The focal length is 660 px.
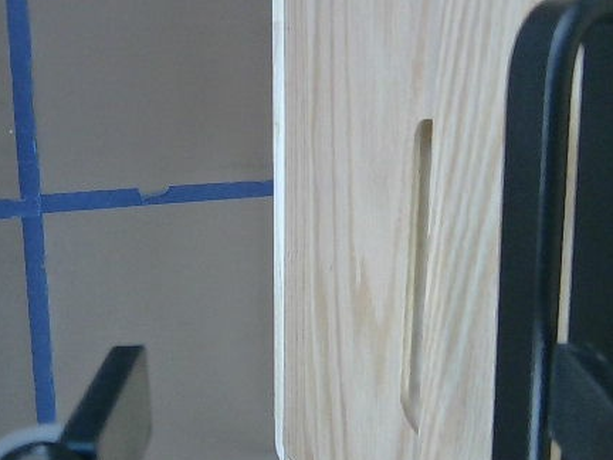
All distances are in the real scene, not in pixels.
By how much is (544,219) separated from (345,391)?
0.200 m

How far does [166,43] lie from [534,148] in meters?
0.249

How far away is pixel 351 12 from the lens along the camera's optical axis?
0.283m

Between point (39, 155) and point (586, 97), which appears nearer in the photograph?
point (586, 97)

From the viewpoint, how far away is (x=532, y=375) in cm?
14.7

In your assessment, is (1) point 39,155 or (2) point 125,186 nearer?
(1) point 39,155

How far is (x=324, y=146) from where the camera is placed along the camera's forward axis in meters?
0.320

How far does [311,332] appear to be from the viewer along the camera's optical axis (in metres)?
0.355

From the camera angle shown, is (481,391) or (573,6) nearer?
(573,6)

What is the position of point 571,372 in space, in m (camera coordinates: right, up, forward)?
(0.053, -0.028, 0.134)

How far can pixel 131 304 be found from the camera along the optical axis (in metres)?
0.368

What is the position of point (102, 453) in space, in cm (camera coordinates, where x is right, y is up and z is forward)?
(-3.4, -3.7, 11.2)

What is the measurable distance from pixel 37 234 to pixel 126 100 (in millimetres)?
83

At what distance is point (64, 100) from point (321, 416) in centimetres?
20.9

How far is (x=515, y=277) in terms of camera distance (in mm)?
148

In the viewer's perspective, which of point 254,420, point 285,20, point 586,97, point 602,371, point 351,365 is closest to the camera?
point 602,371

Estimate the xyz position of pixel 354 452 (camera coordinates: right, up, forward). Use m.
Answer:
(0.022, -0.105, 0.319)

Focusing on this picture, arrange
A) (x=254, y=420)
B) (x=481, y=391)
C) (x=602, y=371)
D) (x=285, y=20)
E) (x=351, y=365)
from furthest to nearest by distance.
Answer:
(x=254, y=420) > (x=285, y=20) > (x=351, y=365) > (x=481, y=391) > (x=602, y=371)

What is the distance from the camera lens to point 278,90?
1.195 feet

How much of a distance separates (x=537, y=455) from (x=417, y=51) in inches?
5.69

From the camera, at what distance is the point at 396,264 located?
0.876 feet

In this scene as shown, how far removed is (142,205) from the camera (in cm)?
35.7

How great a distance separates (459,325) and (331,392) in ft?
0.406
